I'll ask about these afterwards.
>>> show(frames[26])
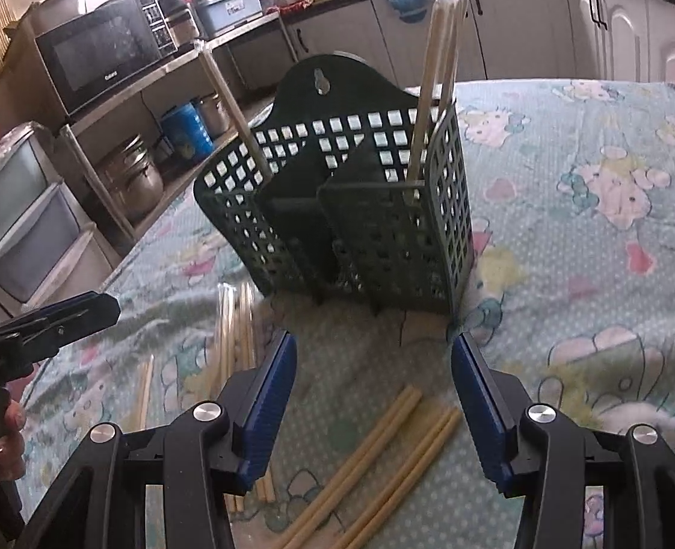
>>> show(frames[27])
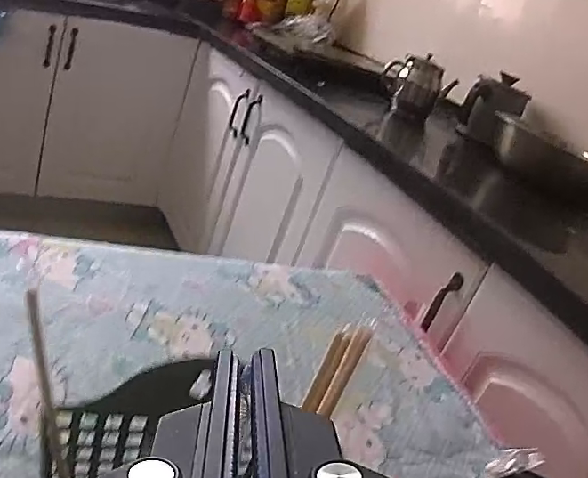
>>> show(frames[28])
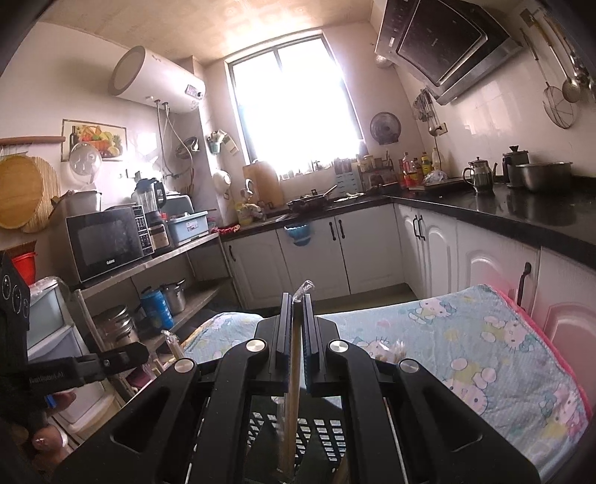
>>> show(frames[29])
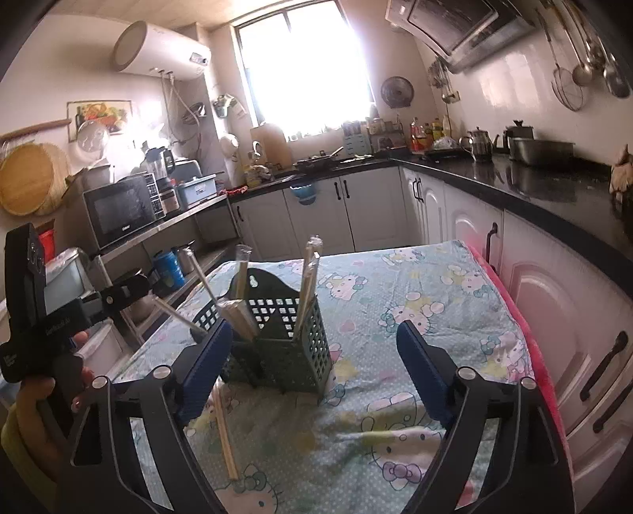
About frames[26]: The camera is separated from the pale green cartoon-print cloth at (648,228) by 0.207 m.
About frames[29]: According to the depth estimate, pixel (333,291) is 0.519 m from the camera.
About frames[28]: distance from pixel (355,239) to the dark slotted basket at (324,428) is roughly 1.417 m
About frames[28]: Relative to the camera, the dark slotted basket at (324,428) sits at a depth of 0.153 m.
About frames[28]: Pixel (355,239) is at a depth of 1.504 m.
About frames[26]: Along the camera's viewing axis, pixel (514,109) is 0.396 m out.
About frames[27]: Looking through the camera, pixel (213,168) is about 1.448 m away.
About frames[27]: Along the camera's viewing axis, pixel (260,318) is 0.625 m out.
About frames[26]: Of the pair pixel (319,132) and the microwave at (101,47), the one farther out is the microwave at (101,47).
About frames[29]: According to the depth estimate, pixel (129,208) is 0.879 m from the camera.
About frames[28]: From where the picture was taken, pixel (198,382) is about 0.063 m away.
